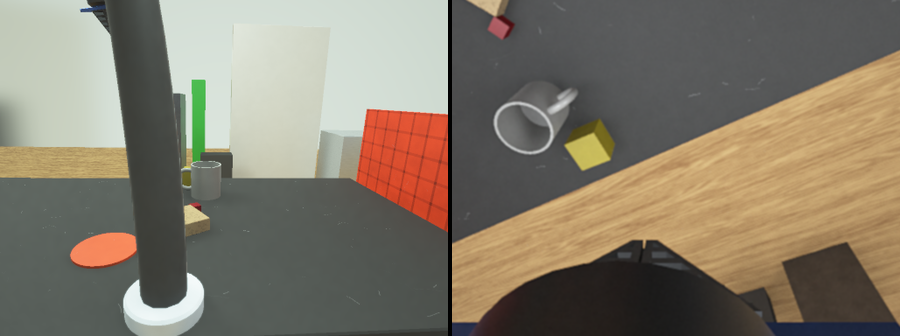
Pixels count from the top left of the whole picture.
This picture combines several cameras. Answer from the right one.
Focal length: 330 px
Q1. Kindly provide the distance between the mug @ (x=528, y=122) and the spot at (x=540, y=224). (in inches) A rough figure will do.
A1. 46in

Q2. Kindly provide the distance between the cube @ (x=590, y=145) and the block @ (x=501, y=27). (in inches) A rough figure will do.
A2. 7in

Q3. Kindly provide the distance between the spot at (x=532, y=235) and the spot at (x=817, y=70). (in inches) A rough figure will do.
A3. 58in

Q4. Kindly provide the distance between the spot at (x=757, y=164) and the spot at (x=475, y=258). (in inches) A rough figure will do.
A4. 57in

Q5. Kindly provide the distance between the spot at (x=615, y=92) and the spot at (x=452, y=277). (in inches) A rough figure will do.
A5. 71in

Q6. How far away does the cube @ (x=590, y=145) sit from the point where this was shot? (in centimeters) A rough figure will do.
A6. 46cm

